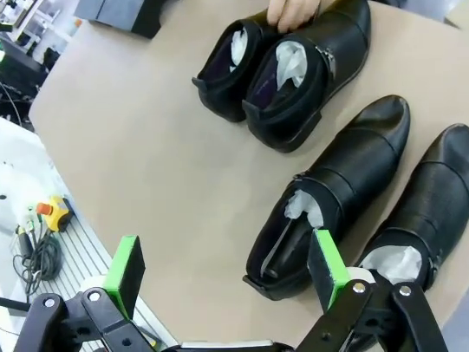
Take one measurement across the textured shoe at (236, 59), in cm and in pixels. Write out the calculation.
Physical span ~ 15.3 cm
Edge pixels: (213, 111), (256, 14)
Span in the image = sqrt((256 - 213)**2 + (111 - 14)**2) = 106 px
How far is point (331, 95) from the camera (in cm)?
37.7
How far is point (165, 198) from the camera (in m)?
0.498
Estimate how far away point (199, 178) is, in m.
0.475
